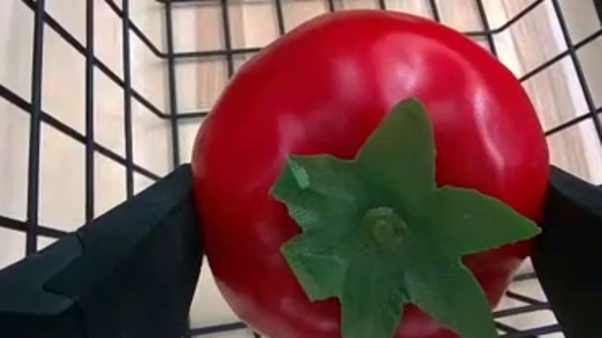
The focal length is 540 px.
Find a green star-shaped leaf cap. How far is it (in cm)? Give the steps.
Location: (369, 180)
Opposite edges: (311, 300), (502, 204)
Span in the image = √((502 - 311)² + (300 - 204)²) = 214 px
Actual span ≈ 3.3 cm
Depth = focal length · actual span / span in the image = 540 · 3.3 / 214 = 8.3 cm
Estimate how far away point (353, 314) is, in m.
0.084
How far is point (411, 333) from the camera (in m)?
0.091
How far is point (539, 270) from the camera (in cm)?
9.8
